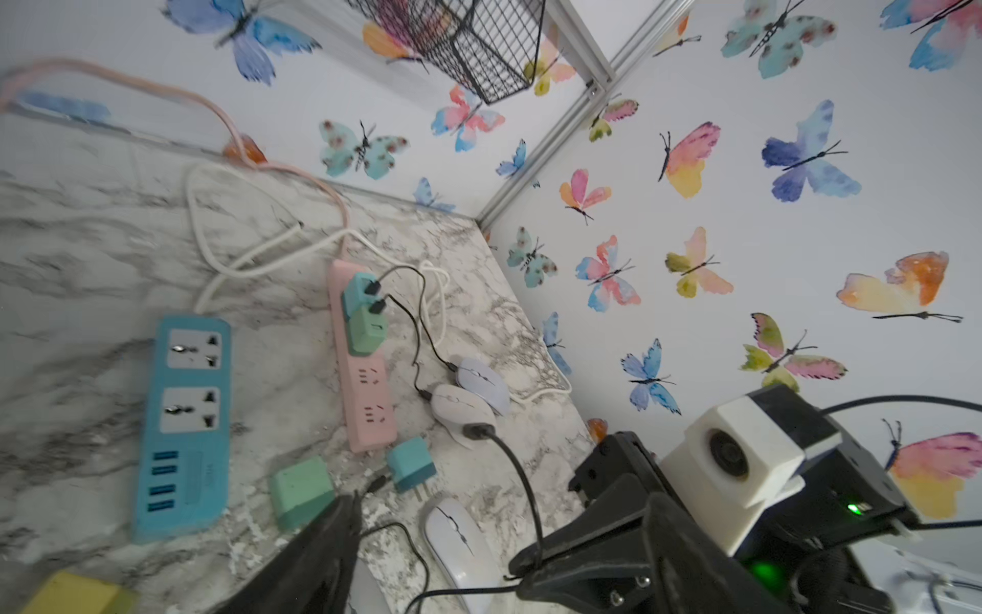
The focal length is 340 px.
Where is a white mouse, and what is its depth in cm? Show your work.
Pixel: (458, 406)
Edge pixels: (446, 427), (476, 394)
Size in the image = sqrt((476 - 446)^2 + (427 - 394)^2) = 45 px
Actual size ≈ 6.0 cm
Depth = focal length * actual size / size in the image = 340 * 6.0 / 45 = 45.3 cm
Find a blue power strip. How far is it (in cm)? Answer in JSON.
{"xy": [182, 484], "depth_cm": 24.2}
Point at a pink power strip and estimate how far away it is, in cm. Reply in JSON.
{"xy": [370, 418], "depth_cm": 36.8}
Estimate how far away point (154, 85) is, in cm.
36.8
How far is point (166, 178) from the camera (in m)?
0.377
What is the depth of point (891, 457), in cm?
50.9
